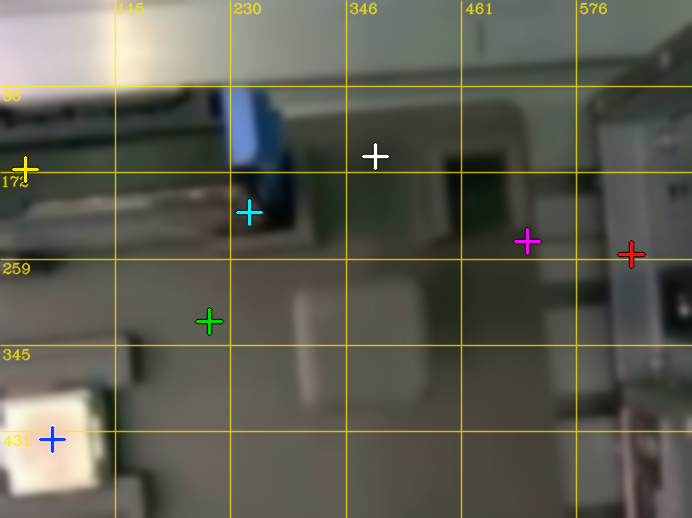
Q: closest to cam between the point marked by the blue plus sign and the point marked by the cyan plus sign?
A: The point marked by the cyan plus sign.
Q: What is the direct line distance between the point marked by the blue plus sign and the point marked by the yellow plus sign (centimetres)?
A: About 15.6 centimetres.
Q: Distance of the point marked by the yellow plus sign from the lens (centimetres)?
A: About 22.2 centimetres.
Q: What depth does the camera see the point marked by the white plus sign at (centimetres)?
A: About 37.1 centimetres.
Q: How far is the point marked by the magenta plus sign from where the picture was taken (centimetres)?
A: About 37.2 centimetres.
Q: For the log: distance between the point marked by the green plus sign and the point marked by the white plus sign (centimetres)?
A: About 8.1 centimetres.
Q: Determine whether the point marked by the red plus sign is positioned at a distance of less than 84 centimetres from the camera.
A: Yep.
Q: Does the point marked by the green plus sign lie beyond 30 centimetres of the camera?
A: Yep.
